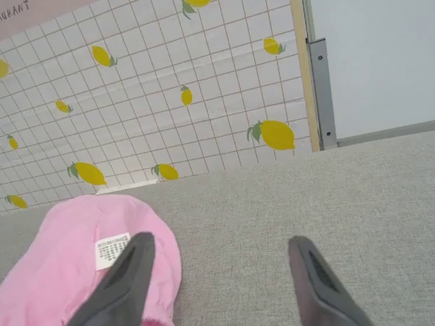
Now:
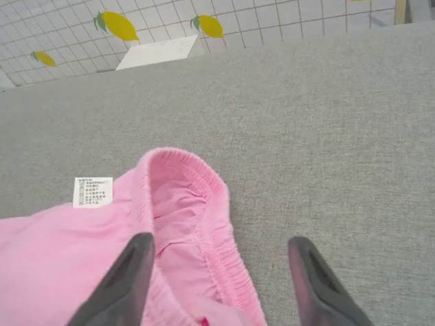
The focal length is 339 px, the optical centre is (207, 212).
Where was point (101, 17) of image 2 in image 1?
[74, 166]
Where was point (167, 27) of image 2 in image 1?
[131, 174]
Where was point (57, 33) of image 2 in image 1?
[32, 180]
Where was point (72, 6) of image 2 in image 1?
[49, 158]
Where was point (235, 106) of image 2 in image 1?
[177, 211]
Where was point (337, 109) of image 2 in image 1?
[253, 207]
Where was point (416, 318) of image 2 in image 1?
out of view
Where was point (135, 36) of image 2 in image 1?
[103, 181]
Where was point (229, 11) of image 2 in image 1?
[183, 160]
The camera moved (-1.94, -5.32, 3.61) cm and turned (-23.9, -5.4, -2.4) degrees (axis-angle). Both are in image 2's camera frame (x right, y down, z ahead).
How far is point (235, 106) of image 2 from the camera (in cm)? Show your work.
In image 1: (177, 211)
Lens distortion: small
With the camera's turn undone = (177, 211) rotated by (23.9, 5.4, 2.4) degrees = (211, 60)
Disparity in y = 60 − 106 = -46 px
Pixels from centre = 60 − 212 = -152 px
Depth = (focal length × move down − pixels from centre × move ahead) ÷ disparity = (339 × (-5.32) − (-152) × 3.61) ÷ (-46) = (-1803.48 − (-548.72)) ÷ (-46) = -1254.76 ÷ (-46) = 27.3 cm
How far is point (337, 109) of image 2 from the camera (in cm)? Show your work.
In image 1: (253, 207)
Lens distortion: small
With the camera's turn undone = (253, 207) rotated by (23.9, 5.4, 2.4) degrees = (296, 57)
Disparity in y = 57 − 109 = -52 px
Pixels from centre = 57 − 212 = -155 px
Depth = (focal length × move down − pixels from centre × move ahead) ÷ disparity = (339 × (-5.32) − (-155) × 3.61) ÷ (-52) = (-1803.48 − (-559.55)) ÷ (-52) = -1243.93 ÷ (-52) = 23.9 cm
